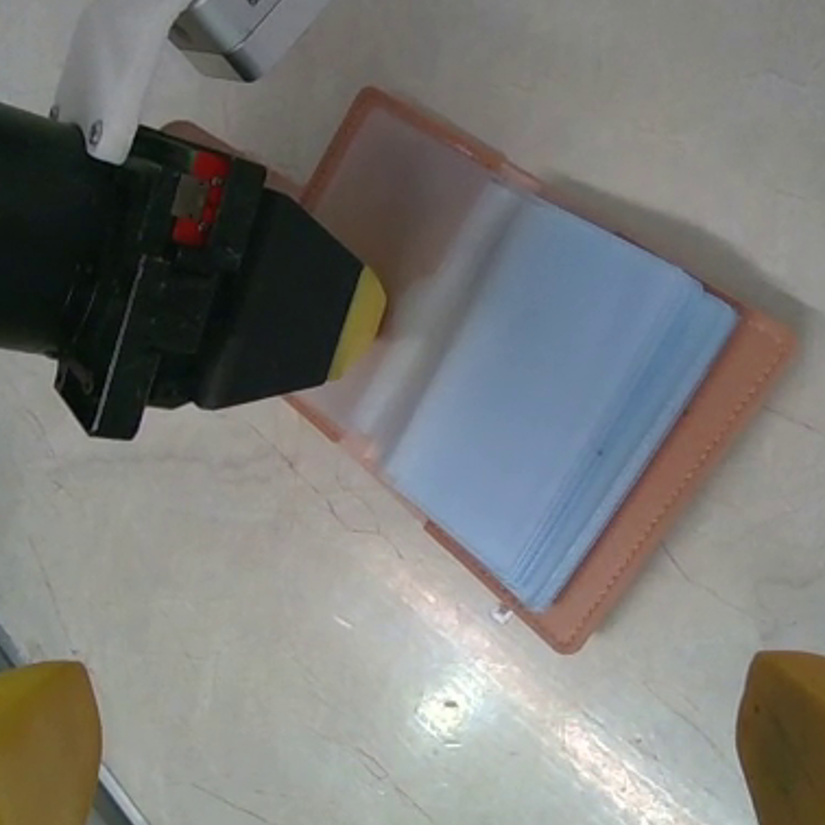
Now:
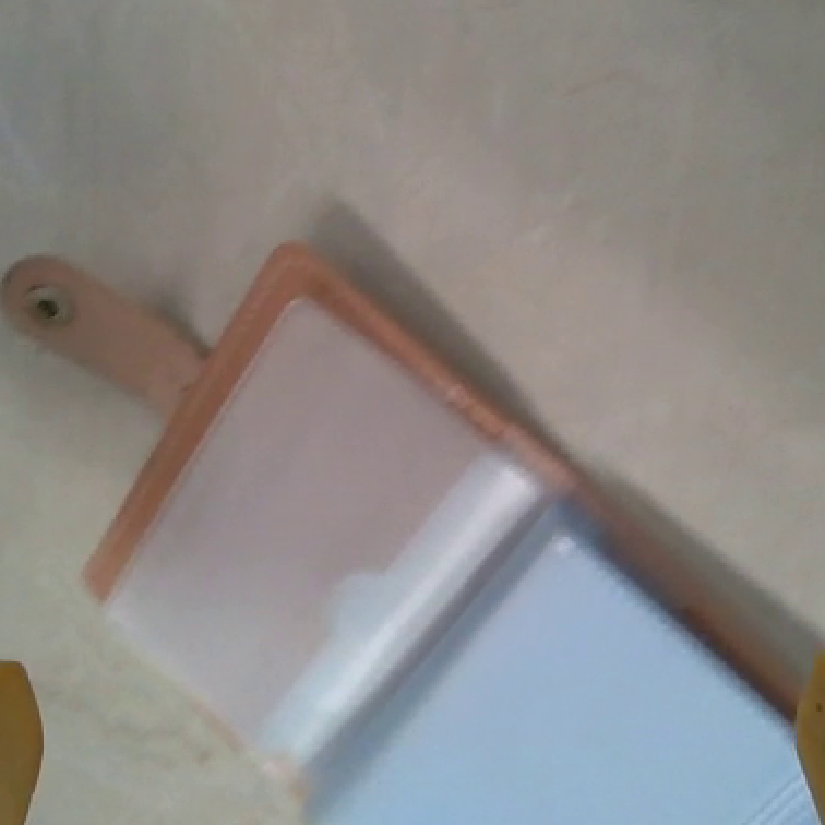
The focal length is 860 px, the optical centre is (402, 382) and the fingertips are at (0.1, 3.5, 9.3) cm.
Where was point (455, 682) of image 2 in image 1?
[478, 335]
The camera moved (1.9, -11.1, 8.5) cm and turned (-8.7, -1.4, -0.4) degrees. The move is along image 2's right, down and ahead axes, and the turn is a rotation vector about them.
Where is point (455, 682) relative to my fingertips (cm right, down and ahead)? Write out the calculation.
Match in image 1: (478, 335)
Lens distortion: small
With the camera's turn undone = (478, 335) rotated by (8.7, 1.4, 0.4) degrees = (502, 202)
Shift in y = 202 - 682 = -480 px
Pixels from centre = 202 - 382 = -180 px
Depth = (focal length * move down - pixels from centre * move ahead) / shift = (860 * (-11.1) - (-180) * 8.5) / (-480) = (-9546 - (-1530)) / (-480) = -8016 / (-480) = 16.7 cm
Right of the camera = (x - centre x) * depth / focal length = (455 - 402) * 16.7 / 860 = 1.0 cm
Down from the camera = (y - centre y) * depth / focal length = (682 - 382) * 16.7 / 860 = 5.8 cm
From the fingertips = (right, down, depth) - fingertips = (1.0, 5.8, 16.7) - (0.1, 3.5, 9.3) = (0.9, 2.3, 7.4) cm
Between the fingers? no
